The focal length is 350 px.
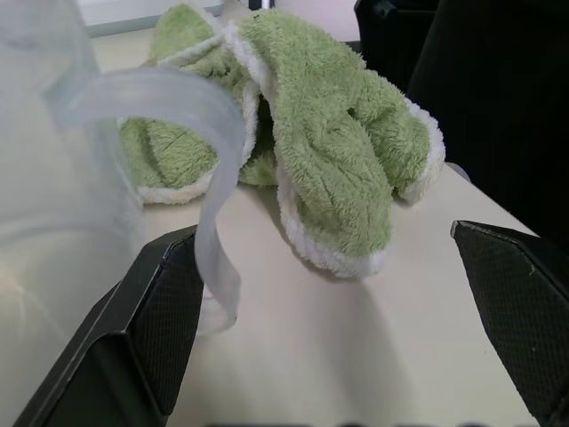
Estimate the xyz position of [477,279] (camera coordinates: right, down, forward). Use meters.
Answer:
(0.050, 0.017, 0.090)

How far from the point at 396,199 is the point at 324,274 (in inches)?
2.52

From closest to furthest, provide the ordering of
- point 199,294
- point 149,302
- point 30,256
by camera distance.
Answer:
1. point 149,302
2. point 199,294
3. point 30,256

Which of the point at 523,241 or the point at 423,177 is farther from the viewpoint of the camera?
the point at 423,177

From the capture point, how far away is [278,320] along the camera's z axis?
12.7 cm

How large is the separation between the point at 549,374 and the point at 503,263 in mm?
23

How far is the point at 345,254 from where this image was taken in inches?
5.66

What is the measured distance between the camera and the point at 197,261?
8.7cm

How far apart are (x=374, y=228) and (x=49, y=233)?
13.1 cm

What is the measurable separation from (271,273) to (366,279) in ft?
0.127

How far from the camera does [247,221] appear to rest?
158mm

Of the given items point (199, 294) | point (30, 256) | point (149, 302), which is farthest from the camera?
point (30, 256)

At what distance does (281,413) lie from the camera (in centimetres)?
10.6

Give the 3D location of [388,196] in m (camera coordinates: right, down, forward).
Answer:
(0.046, -0.007, 0.152)

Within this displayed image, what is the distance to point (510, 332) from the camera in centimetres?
7.6

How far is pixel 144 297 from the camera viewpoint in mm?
62

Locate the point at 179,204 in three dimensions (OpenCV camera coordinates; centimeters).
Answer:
(-4.9, -0.4, 16.7)

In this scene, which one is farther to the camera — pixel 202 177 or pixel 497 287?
pixel 202 177

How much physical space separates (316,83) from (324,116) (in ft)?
0.047

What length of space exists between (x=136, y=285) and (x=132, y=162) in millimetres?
115

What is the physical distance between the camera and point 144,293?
6.3cm

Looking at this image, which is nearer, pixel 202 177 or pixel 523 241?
pixel 523 241

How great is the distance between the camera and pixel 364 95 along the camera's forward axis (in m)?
0.159
